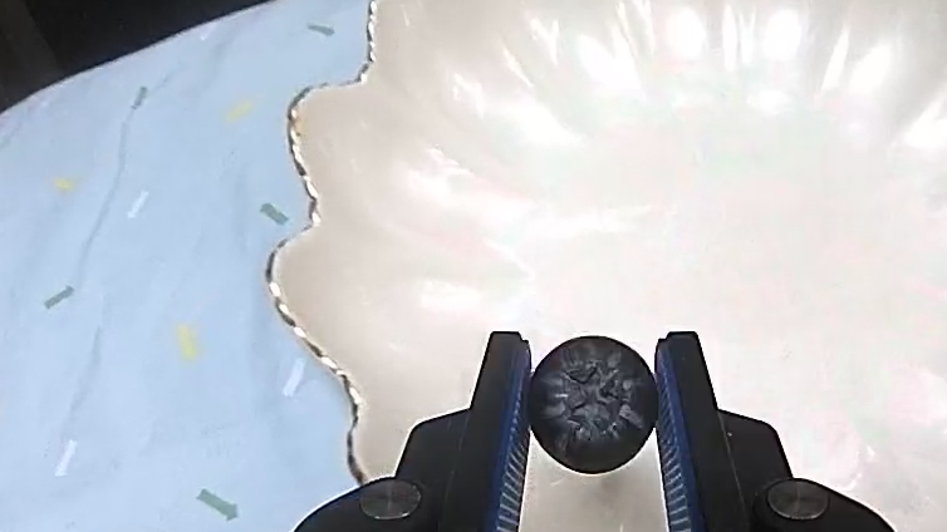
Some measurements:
(1) Hooking the white scalloped bowl at (771, 129) and towing it leftward across the picture would take it which way, toward the centre or away from the centre? Return JSON.
Solution: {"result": "toward the centre"}
(2) Which side of centre, left or right, is the only one the part of the white scalloped bowl at (771, 129) is absent from? Return JSON.
Solution: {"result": "left"}
